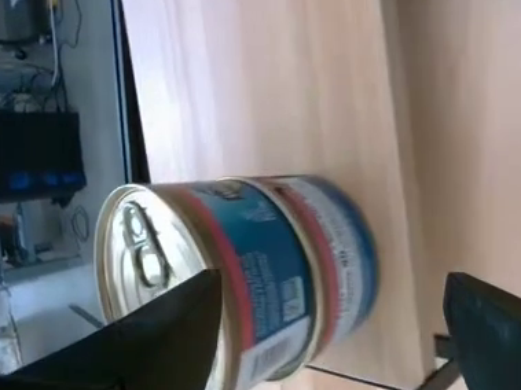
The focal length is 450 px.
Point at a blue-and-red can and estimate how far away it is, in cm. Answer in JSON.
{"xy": [241, 297], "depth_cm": 13.2}
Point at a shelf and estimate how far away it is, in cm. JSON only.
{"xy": [261, 77], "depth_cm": 21.8}
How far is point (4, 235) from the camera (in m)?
2.687
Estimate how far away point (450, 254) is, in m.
0.212
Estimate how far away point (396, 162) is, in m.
0.174
